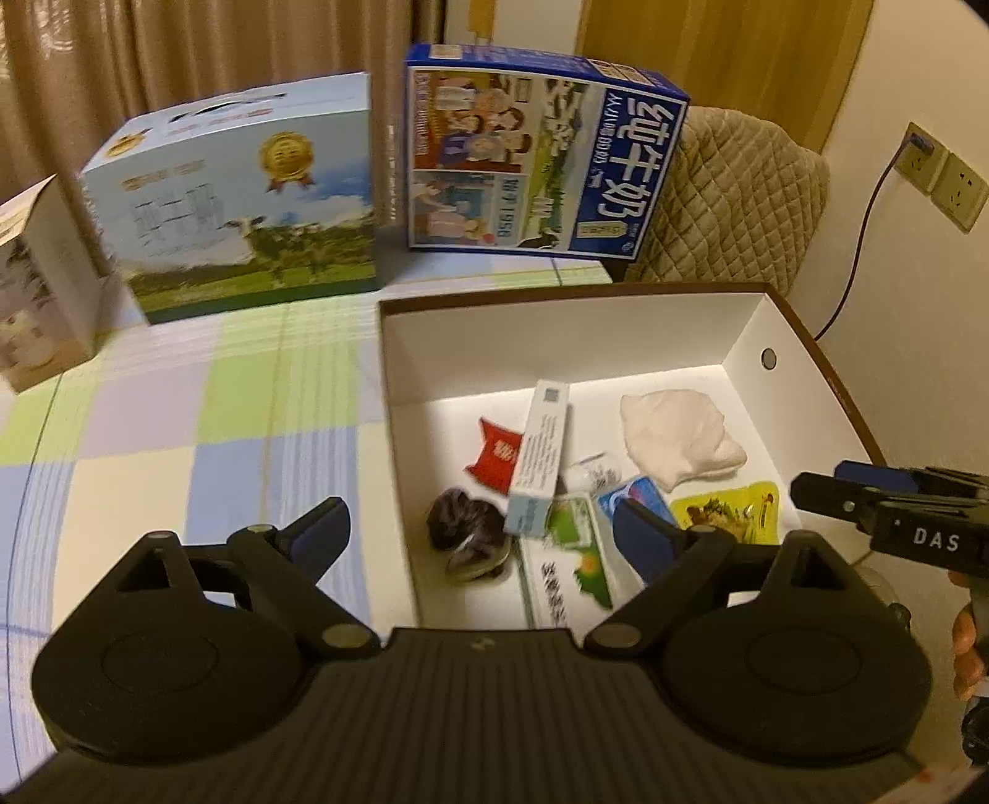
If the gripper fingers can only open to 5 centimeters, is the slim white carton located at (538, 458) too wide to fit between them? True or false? false
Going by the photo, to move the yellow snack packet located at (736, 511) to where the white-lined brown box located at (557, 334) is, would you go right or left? left
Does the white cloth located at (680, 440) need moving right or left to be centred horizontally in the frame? left
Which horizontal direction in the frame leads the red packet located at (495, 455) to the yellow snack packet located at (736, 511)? right
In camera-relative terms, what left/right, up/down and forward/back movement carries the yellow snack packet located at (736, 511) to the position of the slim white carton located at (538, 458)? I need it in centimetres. left 17.4 centimeters / up 5.6 centimeters / back 4.5 centimeters
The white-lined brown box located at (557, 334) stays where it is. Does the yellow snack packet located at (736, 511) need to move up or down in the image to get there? up
